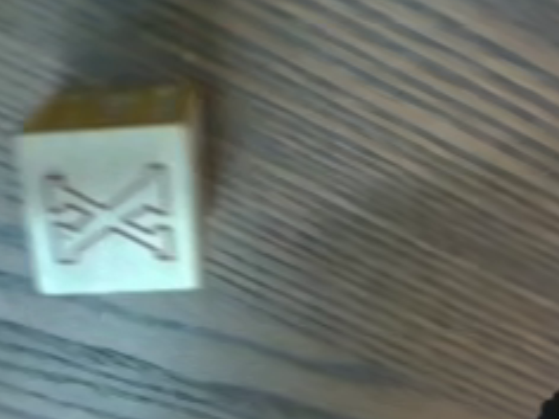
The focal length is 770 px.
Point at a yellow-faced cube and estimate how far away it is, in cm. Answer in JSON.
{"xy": [110, 143], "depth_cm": 13.0}
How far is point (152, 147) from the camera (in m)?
0.129
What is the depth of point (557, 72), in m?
0.148
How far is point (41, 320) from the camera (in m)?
0.174
